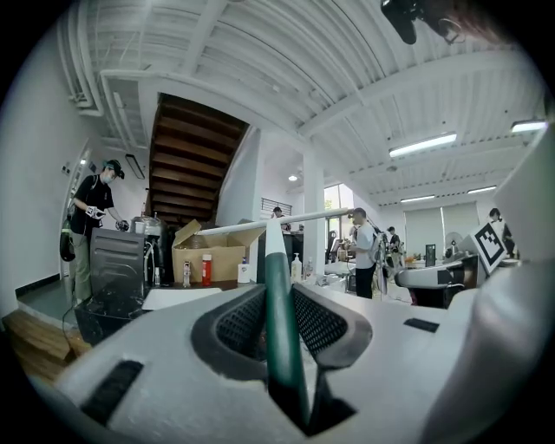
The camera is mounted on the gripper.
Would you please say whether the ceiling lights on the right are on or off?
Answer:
They are on
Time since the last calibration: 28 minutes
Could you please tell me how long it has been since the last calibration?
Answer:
28 minutes
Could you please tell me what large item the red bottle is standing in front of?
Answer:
A cardboard box
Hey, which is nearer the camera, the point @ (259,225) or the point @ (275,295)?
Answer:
The nearer one is the point @ (275,295).
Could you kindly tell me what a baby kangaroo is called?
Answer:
A baby kangaroo is called a joey.
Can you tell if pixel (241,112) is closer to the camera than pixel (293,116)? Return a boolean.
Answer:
True
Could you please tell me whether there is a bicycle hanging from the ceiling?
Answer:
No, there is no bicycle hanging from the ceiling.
